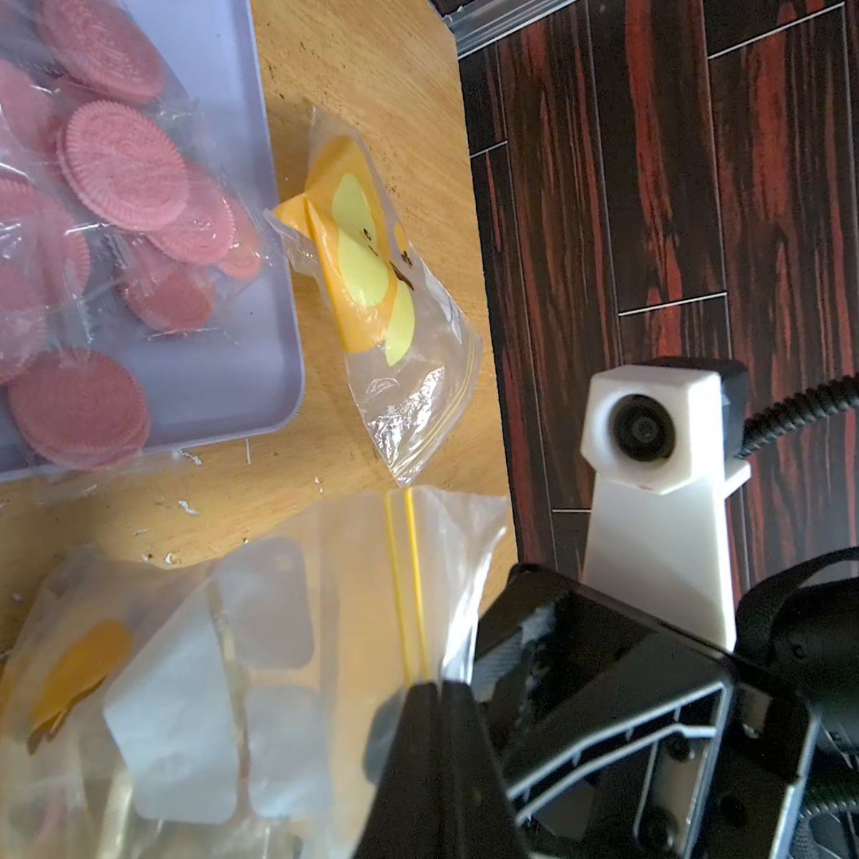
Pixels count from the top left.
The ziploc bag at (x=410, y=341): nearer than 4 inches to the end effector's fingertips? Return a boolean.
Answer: false
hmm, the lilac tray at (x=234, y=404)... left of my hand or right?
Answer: left
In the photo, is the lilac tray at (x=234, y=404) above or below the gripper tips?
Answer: above
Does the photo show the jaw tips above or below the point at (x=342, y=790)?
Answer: above
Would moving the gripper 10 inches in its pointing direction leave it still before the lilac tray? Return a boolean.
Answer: false
